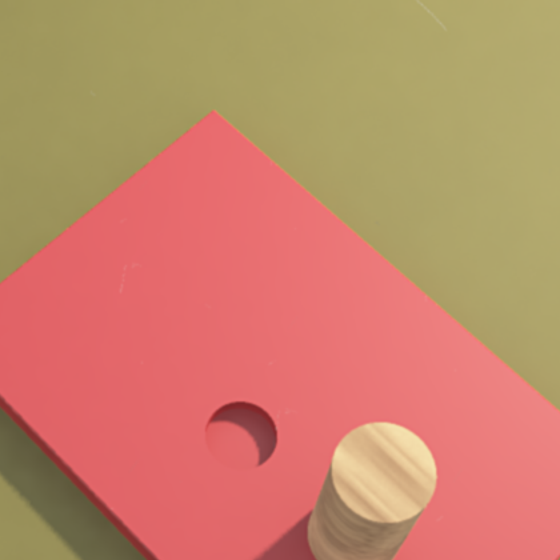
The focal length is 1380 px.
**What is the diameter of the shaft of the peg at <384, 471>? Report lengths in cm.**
2.4 centimetres

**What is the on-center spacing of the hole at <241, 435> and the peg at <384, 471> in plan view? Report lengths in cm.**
4.0 centimetres

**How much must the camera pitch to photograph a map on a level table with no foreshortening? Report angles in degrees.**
27 degrees

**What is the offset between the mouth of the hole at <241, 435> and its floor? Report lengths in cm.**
0.6 centimetres

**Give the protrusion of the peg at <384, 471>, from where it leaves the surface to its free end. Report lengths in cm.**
5.3 centimetres

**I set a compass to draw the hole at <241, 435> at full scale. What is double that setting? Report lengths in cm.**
2.0 centimetres

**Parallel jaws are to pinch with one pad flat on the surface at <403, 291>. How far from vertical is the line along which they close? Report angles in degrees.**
0 degrees

